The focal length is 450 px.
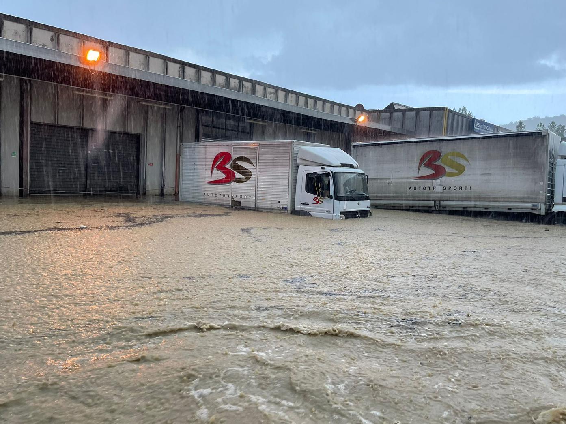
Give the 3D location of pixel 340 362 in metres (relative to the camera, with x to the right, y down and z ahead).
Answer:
(0.41, 1.10, 3.32)

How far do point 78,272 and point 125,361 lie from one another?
2874mm

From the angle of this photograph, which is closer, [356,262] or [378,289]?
[378,289]

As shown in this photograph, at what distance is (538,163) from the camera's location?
1504cm

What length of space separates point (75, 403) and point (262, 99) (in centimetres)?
1905

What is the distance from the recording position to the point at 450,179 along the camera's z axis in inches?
665

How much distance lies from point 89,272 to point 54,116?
48.0ft

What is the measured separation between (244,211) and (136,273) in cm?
985

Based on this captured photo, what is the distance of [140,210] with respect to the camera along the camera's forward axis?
14.1m

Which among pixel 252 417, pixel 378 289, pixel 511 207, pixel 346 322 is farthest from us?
pixel 511 207

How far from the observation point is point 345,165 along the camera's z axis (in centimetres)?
1458

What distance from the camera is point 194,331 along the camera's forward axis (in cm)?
377

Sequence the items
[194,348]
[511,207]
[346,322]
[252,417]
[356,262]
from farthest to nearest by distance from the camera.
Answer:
[511,207] > [356,262] > [346,322] > [194,348] > [252,417]

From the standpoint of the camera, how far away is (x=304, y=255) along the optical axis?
24.8ft

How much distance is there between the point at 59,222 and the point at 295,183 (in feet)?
24.0

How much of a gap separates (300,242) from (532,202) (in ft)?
32.9

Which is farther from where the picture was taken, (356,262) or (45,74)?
(45,74)

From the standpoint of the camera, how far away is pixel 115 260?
6.41 m

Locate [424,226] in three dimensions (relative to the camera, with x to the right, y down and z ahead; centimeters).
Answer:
(398, 40, 1294)

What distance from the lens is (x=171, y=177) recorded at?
22034 mm

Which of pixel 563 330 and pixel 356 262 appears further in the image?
pixel 356 262

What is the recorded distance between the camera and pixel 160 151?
21.5 metres

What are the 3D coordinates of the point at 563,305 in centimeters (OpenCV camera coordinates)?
(304, 102, 504)
